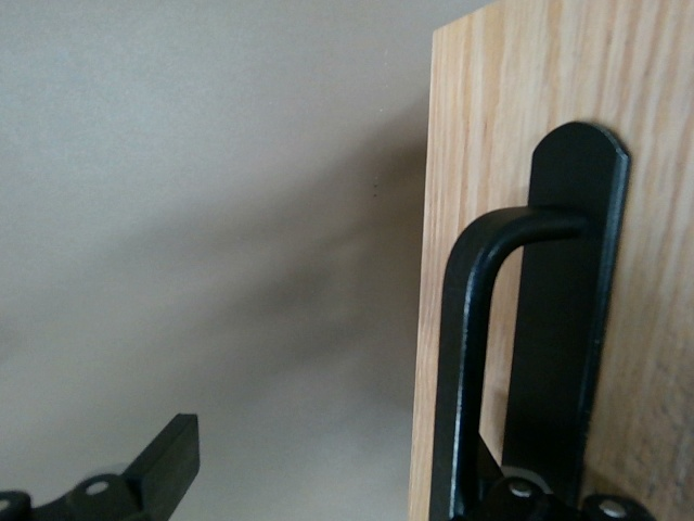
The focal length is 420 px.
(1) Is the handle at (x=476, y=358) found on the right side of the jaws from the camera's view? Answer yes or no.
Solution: yes
